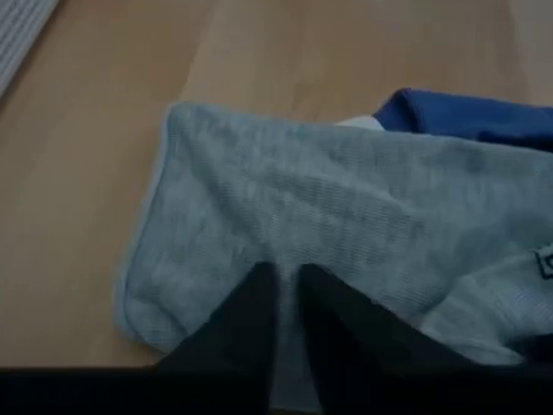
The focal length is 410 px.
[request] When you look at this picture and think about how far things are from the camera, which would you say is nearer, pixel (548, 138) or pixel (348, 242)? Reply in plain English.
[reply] Between pixel (548, 138) and pixel (348, 242), the one more in the foreground is pixel (348, 242).
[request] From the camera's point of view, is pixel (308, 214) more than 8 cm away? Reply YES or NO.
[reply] YES
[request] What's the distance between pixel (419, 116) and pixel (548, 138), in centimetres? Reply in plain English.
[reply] The direct distance between pixel (419, 116) and pixel (548, 138) works out to 4.0 cm.
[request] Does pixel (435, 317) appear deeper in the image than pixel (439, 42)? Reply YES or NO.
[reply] NO
